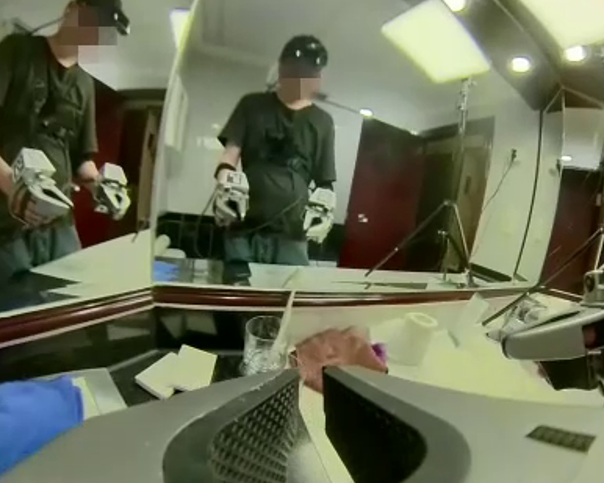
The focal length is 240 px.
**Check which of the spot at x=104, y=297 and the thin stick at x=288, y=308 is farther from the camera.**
the thin stick at x=288, y=308

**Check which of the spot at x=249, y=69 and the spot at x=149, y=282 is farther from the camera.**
the spot at x=249, y=69

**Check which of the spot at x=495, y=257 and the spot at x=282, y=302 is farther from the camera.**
the spot at x=495, y=257

